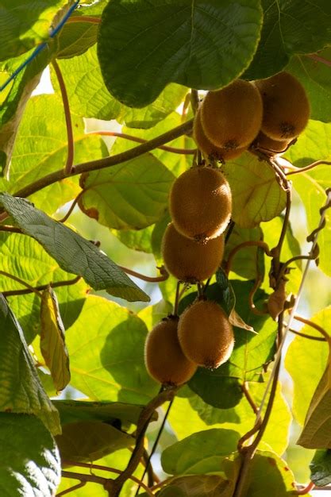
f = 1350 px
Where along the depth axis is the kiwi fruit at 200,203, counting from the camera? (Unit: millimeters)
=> The camera is separated from the kiwi fruit at 200,203 by 1135 millimeters.
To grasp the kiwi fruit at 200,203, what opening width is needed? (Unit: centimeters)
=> For the kiwi fruit at 200,203, the width is 5.3 centimeters.
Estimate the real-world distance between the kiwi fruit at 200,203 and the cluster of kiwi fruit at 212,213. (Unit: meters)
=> Measured point to point, the kiwi fruit at 200,203 and the cluster of kiwi fruit at 212,213 are 0.013 meters apart.
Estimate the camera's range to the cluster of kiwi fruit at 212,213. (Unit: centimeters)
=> From the viewpoint of this photo, the cluster of kiwi fruit at 212,213 is 113.4 centimeters away.
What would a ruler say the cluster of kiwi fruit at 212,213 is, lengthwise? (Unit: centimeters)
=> Judging from the image, the cluster of kiwi fruit at 212,213 is about 27.5 centimeters long.
